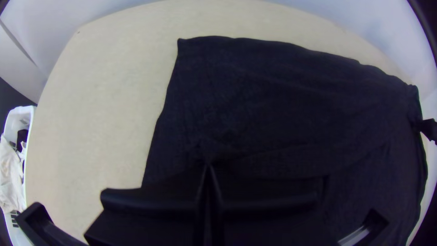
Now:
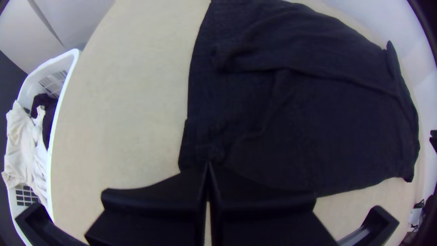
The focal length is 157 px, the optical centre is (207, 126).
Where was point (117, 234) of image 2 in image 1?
on the gripper
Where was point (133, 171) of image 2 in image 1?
out of view
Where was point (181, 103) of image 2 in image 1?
hidden
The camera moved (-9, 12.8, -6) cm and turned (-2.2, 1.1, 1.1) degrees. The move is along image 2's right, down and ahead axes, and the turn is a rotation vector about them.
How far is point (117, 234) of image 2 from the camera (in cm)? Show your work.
In image 1: it moves with the camera, so can't triangulate
Depth by eye ≈ 2.9 cm
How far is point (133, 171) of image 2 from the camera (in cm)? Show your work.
In image 1: out of view, so can't triangulate
Depth by eye ≈ 14.5 cm
